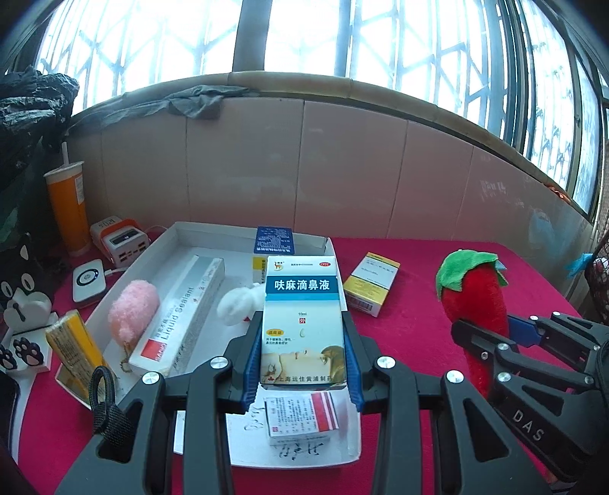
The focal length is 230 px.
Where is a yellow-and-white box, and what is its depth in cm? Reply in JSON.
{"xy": [371, 284], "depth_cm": 29.5}
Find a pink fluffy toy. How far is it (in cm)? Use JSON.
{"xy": [133, 310], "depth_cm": 16.3}
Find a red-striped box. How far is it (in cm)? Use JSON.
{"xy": [301, 419], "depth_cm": 13.1}
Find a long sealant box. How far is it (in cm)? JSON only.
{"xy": [183, 316], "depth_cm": 19.9}
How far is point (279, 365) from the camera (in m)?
0.091
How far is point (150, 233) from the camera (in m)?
0.377
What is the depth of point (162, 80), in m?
0.412
